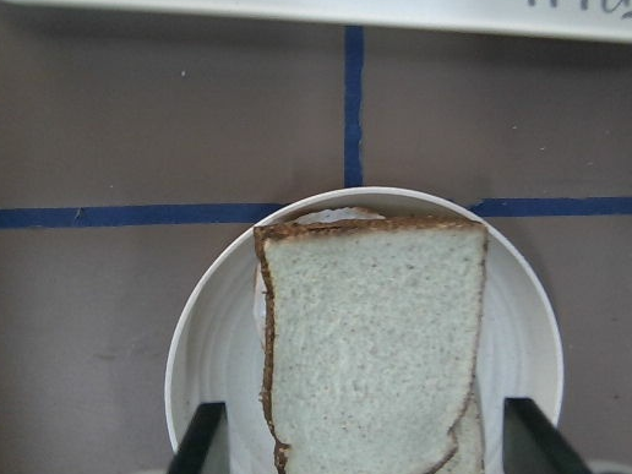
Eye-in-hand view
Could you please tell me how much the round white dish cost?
Sorry, the photo can't show that.

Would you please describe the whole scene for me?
A round white dish holding sliced bread sits on a brownish-grey surface marked with blue lines. Dark gripper fingers reach in from the bottom on either side of the bread. The edge of a white object with some dark writing on it runs across the top.

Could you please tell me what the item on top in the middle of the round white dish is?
It is a slice of bread with a brown crust.

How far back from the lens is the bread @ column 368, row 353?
around 10.1 inches

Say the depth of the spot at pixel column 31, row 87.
around 11.0 inches

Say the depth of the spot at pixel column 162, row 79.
around 11.2 inches

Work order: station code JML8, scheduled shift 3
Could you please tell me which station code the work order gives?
The work order gives the station code JML8.

